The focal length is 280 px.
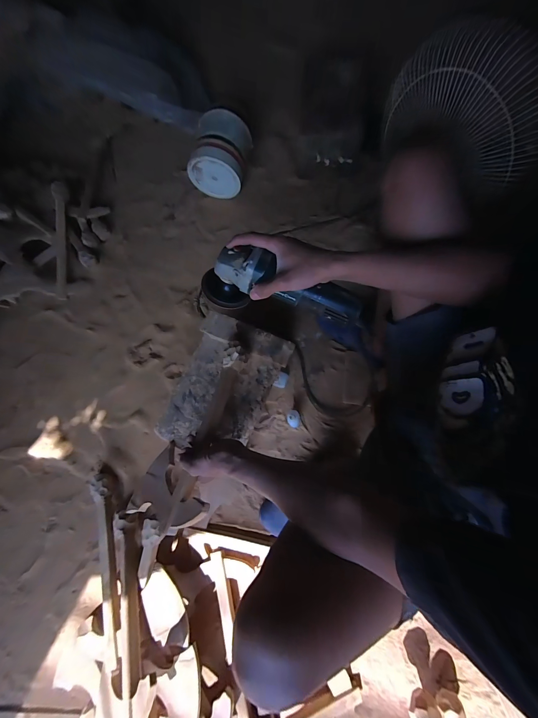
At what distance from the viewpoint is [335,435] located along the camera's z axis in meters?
0.759

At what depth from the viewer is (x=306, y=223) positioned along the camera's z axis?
940 millimetres

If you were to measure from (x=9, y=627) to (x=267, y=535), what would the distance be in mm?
636

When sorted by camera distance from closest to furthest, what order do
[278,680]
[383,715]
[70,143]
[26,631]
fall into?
[278,680]
[383,715]
[26,631]
[70,143]

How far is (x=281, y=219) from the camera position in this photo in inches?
37.37

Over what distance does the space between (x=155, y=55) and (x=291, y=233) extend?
28.73 inches

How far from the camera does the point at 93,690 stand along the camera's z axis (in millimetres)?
634

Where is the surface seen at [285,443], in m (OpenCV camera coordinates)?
(0.046, 0.219, 0.758)

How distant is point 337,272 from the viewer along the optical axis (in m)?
0.402

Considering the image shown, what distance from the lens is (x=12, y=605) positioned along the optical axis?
0.707 meters

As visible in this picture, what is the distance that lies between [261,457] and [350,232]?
0.777m

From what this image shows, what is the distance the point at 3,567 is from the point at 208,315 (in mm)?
806

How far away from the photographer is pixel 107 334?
0.881m

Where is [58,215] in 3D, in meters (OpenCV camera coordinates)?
(-0.681, -0.472, 0.893)

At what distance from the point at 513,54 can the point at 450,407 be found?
1.585 ft

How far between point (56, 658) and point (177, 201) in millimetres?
1264

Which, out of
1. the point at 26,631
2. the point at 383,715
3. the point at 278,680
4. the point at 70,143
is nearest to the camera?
the point at 278,680

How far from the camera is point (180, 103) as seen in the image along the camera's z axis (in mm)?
973

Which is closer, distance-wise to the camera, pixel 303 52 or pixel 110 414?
pixel 110 414

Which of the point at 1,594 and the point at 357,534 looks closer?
the point at 357,534

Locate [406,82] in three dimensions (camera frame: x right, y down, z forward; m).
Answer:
(0.249, -0.501, 0.478)

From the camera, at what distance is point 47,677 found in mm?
669

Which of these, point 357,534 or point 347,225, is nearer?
point 357,534
